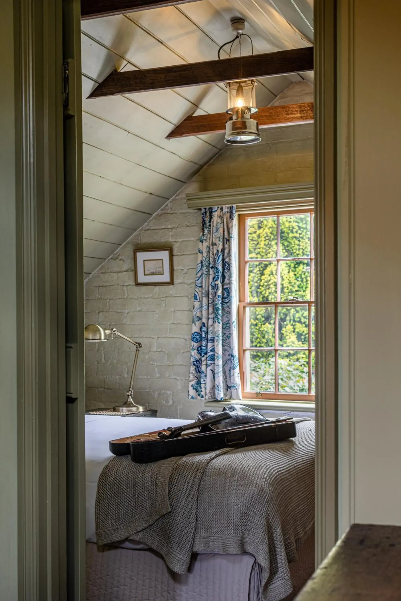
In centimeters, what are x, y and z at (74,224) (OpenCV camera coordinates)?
(-35, -21, 165)

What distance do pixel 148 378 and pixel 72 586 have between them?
341 cm

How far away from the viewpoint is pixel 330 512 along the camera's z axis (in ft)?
3.98

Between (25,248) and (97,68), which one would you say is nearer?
(25,248)

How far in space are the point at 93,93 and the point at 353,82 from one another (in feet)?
8.21

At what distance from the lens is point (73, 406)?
1627 mm

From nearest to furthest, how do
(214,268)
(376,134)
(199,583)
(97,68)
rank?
1. (376,134)
2. (199,583)
3. (97,68)
4. (214,268)

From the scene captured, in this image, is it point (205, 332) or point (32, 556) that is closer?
point (32, 556)

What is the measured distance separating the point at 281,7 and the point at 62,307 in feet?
6.66

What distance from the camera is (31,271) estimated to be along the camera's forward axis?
1513mm

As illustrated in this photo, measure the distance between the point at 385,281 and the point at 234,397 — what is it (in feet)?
12.1

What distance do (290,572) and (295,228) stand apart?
9.80 feet

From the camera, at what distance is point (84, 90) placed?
11.1ft

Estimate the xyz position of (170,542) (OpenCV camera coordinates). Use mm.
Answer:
(-107, 864, 2129)

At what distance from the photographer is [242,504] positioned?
6.91 feet

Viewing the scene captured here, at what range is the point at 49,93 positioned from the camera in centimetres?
157

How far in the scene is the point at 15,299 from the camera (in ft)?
4.93

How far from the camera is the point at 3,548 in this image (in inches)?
58.7

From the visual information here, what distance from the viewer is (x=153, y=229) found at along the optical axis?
199 inches

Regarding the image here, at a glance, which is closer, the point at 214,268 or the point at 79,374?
the point at 79,374

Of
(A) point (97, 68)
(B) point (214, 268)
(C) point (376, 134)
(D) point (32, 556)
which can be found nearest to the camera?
(C) point (376, 134)

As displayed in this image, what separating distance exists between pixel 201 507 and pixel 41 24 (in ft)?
5.41

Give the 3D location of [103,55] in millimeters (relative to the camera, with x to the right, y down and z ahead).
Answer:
(-517, -1313, 3191)
